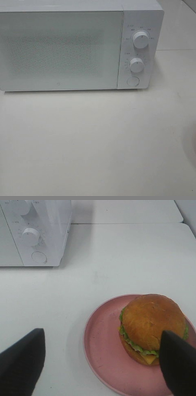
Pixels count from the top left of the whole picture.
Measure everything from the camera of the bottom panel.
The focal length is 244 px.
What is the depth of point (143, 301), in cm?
34.5
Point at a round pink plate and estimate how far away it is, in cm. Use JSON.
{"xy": [103, 351], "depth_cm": 38.9}
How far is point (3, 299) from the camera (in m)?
0.495
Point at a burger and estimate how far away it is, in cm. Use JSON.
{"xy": [152, 318], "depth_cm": 32.2}
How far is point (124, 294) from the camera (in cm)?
48.9
